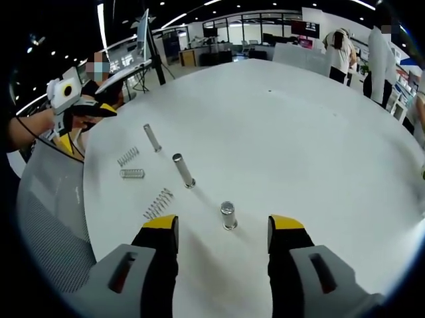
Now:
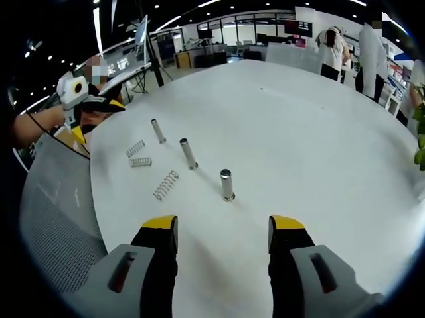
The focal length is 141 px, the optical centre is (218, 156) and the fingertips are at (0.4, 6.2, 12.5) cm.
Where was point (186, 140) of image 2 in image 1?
[180, 156]
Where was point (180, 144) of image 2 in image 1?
[174, 160]
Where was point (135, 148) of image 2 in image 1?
[127, 156]
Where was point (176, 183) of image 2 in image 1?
[170, 204]
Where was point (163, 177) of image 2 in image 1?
[155, 194]
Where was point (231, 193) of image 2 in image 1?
[232, 223]
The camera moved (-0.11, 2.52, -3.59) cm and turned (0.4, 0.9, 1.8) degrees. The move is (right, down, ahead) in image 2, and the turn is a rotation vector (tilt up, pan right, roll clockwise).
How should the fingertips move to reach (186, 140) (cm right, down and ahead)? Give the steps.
Match in image 1: (180, 156)
Lens distortion: small
With the camera's turn undone = (180, 156) rotated by (-0.4, -0.9, -1.8) degrees = (178, 158)
Shift in y = 158 - 140 = 18 px
Pixels from centre = 158 - 156 = 2 px
Depth = (focal length * move down - pixels from centre * move ahead) / shift = (141 * 2.52 - 2 * (-3.59)) / 18 = (355.32 - (-7.18)) / 18 = 362.5 / 18 = 20.1 cm
Right of the camera = (x - centre x) * depth / focal length = (186 - 218) * 20.1 / 141 = -4.6 cm
Down from the camera = (y - centre y) * depth / focal length = (140 - 156) * 20.1 / 141 = -2.3 cm
From the fingertips = (right, down, depth) - fingertips = (-4.6, -2.3, 20.1) - (0.4, 6.2, 12.5) = (-5.0, -8.5, 7.6) cm
Between the fingers? no
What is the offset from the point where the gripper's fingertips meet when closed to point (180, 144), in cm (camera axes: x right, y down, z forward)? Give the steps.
Match in image 1: (174, 160)
Lens distortion: too large to triangulate
Depth ~ 19.2 cm
Right of the camera ~ -5.2 cm
Down from the camera ~ -1.8 cm
From the fingertips = (right, down, depth) - fingertips = (-5.2, -1.8, 19.2) - (0.4, 6.2, 12.5) = (-5.6, -8.0, 6.7) cm
Between the fingers? no
